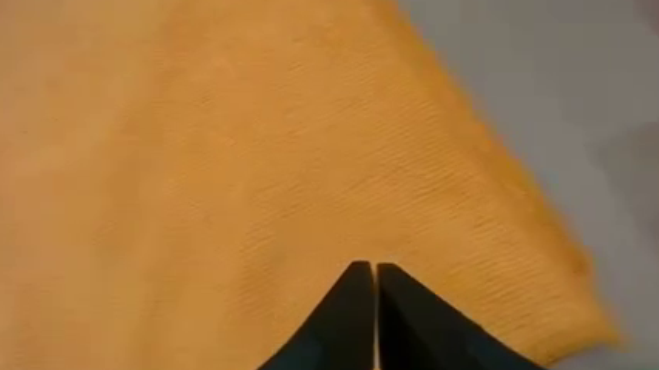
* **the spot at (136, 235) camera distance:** 185 millimeters
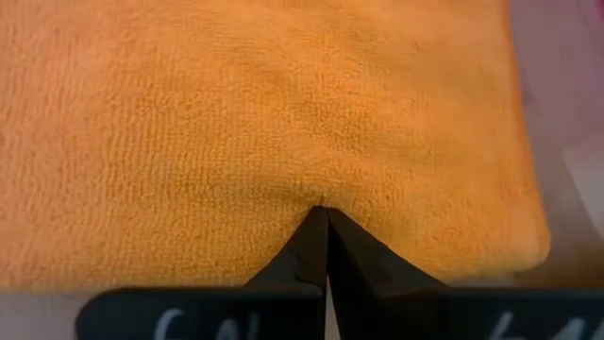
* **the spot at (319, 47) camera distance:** 112 millimeters
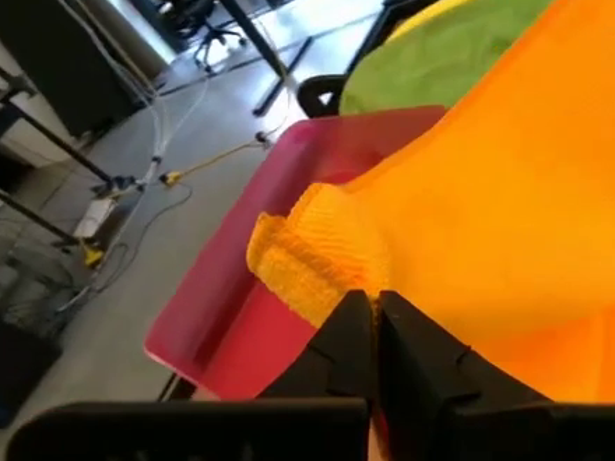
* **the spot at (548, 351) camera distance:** 232 millimeters
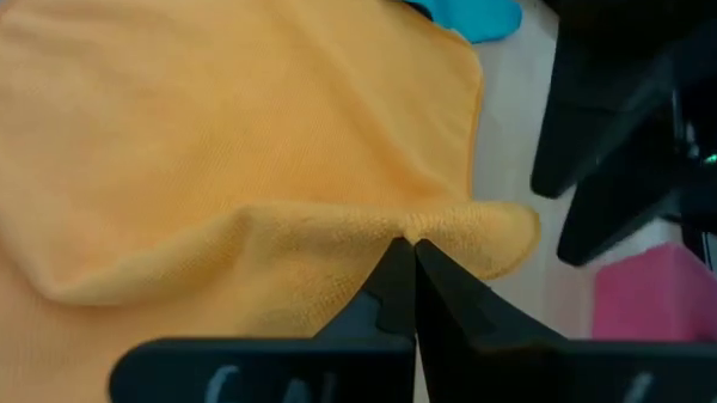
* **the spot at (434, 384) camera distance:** 78 millimeters
